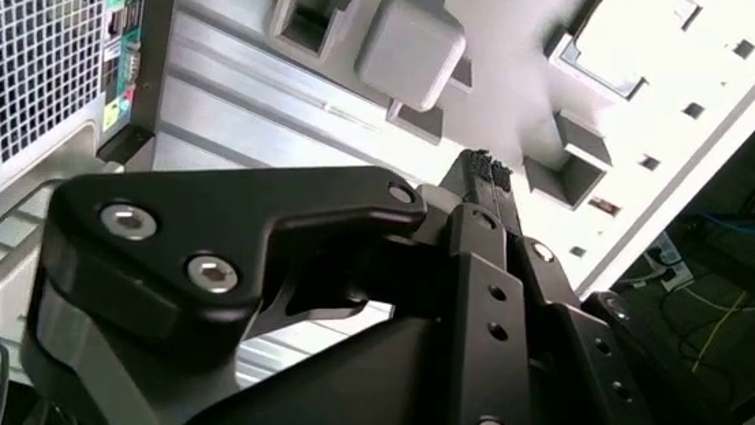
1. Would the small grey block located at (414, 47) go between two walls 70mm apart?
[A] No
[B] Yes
[B] Yes
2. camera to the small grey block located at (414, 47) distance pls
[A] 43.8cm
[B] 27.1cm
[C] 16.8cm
[C] 16.8cm
